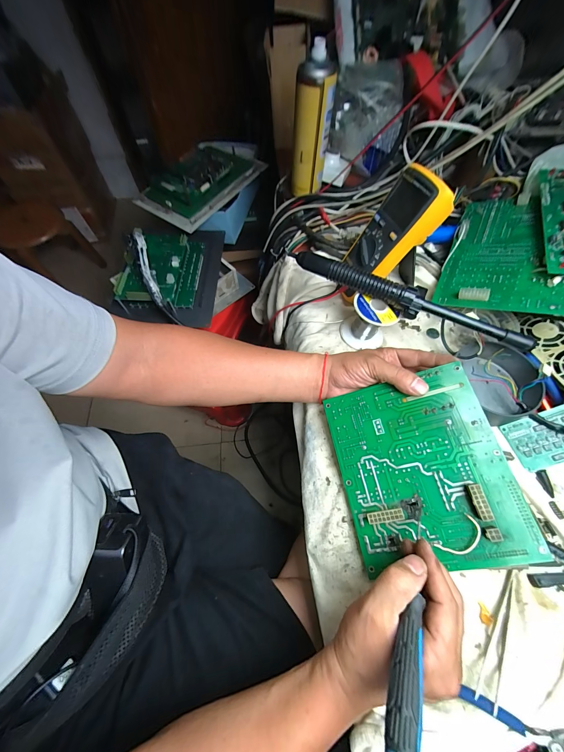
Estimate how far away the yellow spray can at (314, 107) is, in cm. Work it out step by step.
Opposite edges: (319, 36), (309, 194)
Real span ≈ 28.4 cm
Span in pixels = √((319 − 309)² + (194 − 36)²) = 158 px
Focal length ≈ 280 px
Distance = focal length × real span ÷ span in pixels = 280 × 28.4 ÷ 158 = 50.3 cm
